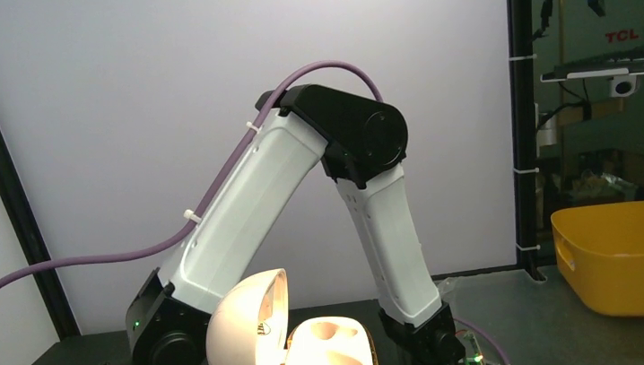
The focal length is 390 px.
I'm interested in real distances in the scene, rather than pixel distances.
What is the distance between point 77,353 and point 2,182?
1.209 feet

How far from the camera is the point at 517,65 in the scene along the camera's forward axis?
674mm

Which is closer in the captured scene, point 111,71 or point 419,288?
point 419,288

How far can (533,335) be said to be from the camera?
0.588m

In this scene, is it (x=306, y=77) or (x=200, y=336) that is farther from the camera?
(x=306, y=77)

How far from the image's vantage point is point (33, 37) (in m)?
0.714

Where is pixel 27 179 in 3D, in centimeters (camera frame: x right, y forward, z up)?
(-59.0, 78.6, 0.5)

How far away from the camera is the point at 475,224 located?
76.9cm

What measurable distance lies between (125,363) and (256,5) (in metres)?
0.584

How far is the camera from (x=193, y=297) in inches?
11.93

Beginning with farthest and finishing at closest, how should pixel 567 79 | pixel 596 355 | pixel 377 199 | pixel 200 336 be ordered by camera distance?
pixel 567 79 > pixel 596 355 > pixel 377 199 > pixel 200 336

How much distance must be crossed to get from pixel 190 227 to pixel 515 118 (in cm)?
61.1

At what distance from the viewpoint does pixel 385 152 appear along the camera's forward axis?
0.363 metres

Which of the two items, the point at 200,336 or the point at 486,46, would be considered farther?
the point at 486,46

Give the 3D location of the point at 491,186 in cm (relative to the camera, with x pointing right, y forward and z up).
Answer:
(32.9, 74.7, -0.7)

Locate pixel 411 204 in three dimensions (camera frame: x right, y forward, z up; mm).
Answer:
(176, 765, -44)

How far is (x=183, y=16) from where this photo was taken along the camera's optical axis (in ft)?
2.273

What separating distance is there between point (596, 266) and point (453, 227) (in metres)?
0.253

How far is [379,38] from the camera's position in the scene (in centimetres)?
68.9

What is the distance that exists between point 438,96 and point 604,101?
0.327 m

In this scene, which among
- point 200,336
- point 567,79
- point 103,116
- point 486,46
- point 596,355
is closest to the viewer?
point 200,336

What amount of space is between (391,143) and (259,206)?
135 mm

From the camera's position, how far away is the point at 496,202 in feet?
2.479
